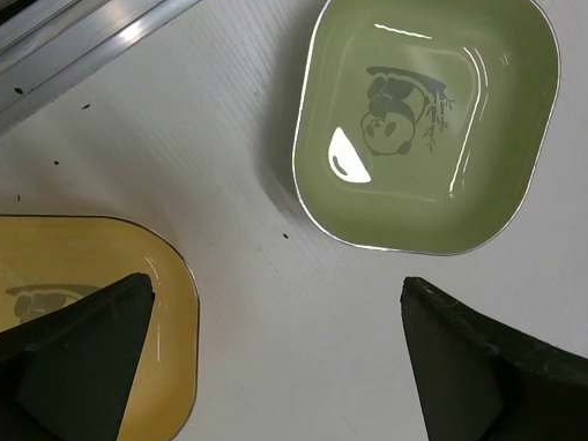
Where in the image can you see the metal rail? Don't guess: give 'null' if it isn't shown.
column 68, row 35
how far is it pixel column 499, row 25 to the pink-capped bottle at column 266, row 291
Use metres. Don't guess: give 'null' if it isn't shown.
null
Give the pixel coordinates of the light-green plate. Don't guess: give 'null' if it isn't shown.
column 426, row 104
